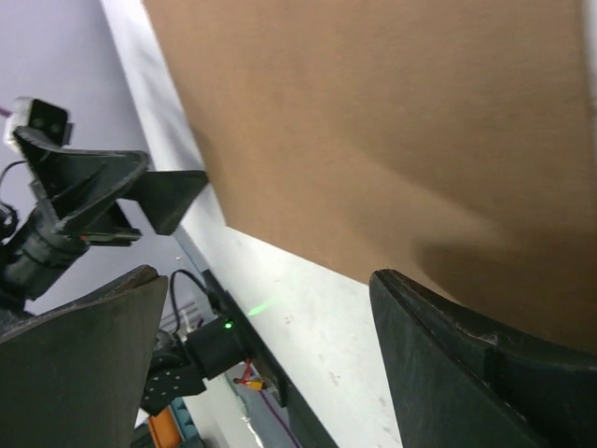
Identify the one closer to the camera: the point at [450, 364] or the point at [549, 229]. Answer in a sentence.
Between the point at [450, 364] and the point at [549, 229], the one more in the foreground is the point at [450, 364].
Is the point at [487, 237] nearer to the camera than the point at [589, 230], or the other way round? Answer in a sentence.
For the point at [589, 230] versus the point at [487, 237], closer to the camera is the point at [589, 230].
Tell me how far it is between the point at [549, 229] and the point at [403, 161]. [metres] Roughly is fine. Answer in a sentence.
The straight-line distance between the point at [549, 229] and the point at [403, 161] is 0.05 m.
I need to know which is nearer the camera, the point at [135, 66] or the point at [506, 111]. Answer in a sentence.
Of the point at [135, 66] and the point at [506, 111], the lower depth value goes to the point at [506, 111].
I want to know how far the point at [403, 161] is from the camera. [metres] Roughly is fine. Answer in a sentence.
The camera is separated from the point at [403, 161] by 0.14 m.
